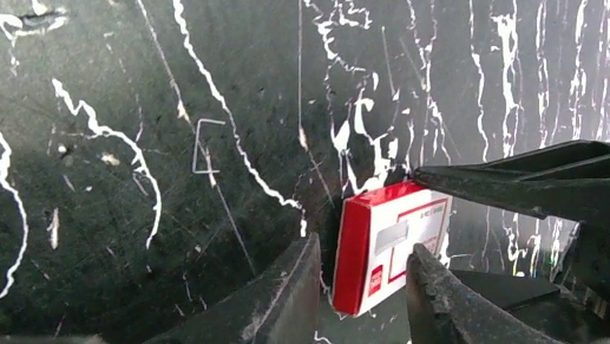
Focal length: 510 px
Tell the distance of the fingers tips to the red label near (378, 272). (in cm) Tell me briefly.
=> 3.3 cm away.
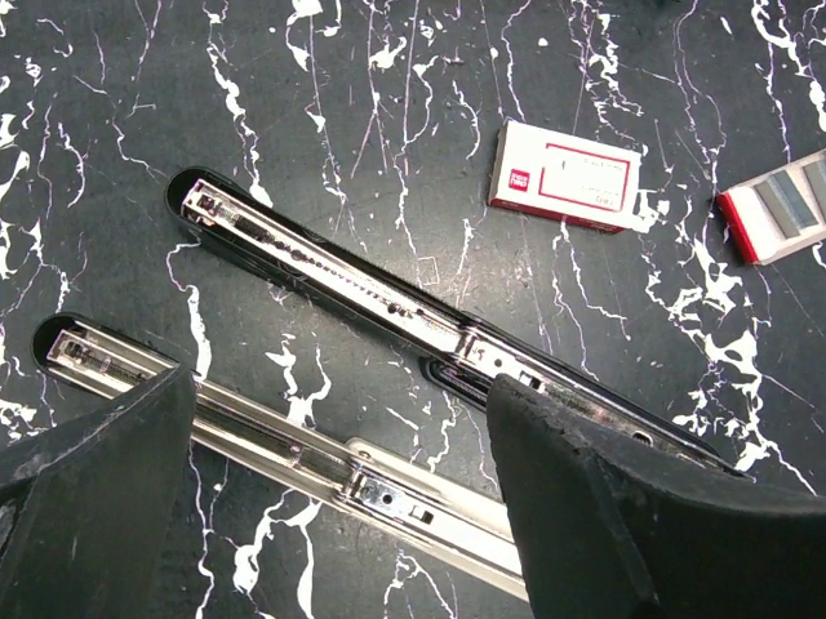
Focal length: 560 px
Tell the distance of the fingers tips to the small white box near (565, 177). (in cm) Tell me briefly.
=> 17.9 cm away.
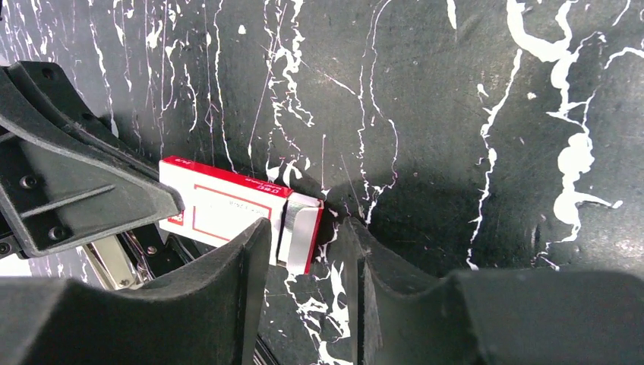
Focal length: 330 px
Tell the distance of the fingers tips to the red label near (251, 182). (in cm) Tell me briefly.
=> 3.5 cm away.
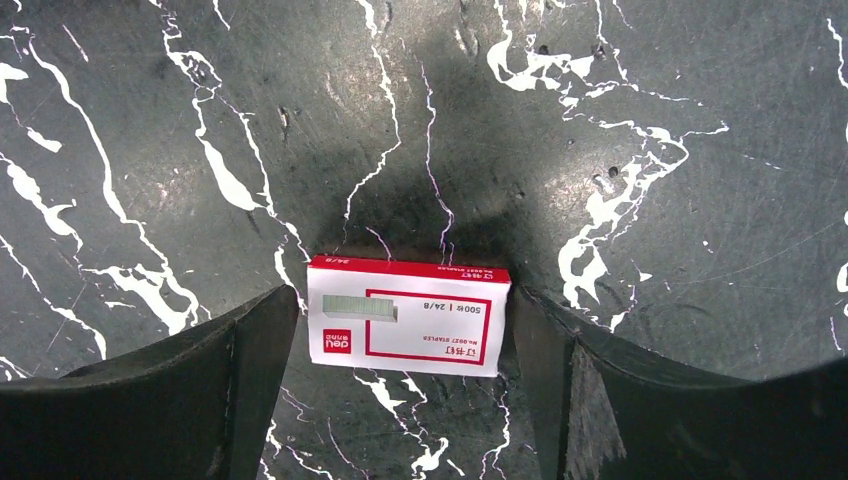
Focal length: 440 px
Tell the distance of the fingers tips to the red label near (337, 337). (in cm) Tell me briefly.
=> 2.8 cm away.
